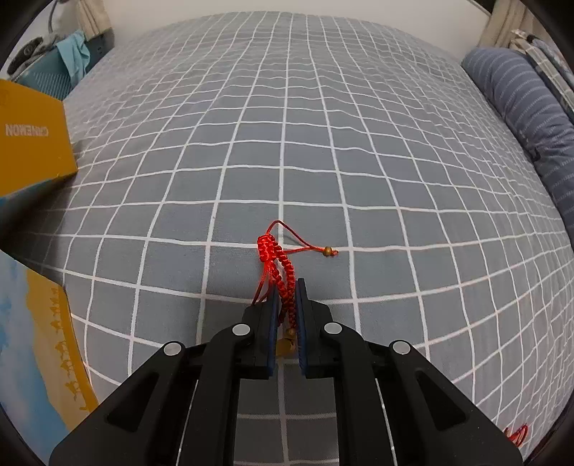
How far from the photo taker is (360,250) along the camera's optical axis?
149 millimetres

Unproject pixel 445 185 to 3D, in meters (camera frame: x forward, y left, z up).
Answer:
(0.193, -0.177, 0.056)

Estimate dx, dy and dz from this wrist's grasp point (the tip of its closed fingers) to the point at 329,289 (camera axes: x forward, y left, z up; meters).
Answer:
(0.005, -0.028, 0.001)

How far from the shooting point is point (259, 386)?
0.104 metres

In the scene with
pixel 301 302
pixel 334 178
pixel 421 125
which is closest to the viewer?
pixel 301 302

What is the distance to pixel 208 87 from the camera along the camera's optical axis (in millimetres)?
273

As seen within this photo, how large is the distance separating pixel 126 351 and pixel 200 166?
163mm

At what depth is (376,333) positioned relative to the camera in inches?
4.78

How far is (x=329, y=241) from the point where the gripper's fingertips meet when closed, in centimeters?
4.9

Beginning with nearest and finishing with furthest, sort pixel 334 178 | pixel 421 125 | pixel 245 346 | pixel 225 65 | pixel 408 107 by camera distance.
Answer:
pixel 245 346
pixel 334 178
pixel 421 125
pixel 408 107
pixel 225 65

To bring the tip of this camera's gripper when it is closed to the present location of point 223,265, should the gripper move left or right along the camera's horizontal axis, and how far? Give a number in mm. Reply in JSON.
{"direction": "left", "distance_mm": 40}

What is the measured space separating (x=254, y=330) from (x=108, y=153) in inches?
11.17

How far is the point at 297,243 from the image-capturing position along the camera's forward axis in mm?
150

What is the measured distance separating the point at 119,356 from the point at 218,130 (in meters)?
0.227

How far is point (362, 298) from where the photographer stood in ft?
0.436

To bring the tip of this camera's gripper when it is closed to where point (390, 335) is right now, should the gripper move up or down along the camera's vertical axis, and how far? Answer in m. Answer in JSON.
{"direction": "down", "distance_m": 0.030}

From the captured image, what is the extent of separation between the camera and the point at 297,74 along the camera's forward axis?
29.7 cm

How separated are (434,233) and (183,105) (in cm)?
33.6

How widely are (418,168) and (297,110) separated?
156 millimetres

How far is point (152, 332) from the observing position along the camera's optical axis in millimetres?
112

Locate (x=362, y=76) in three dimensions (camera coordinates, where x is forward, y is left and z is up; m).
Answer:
(0.320, -0.147, 0.302)

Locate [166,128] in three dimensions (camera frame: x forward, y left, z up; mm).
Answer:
(218, 145, 131)

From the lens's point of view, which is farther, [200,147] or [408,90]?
[408,90]

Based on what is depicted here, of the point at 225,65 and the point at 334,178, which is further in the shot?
the point at 225,65

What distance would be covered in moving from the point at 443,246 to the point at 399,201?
0.057 metres

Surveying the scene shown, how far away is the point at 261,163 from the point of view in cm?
18.6

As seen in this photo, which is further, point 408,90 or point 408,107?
point 408,90
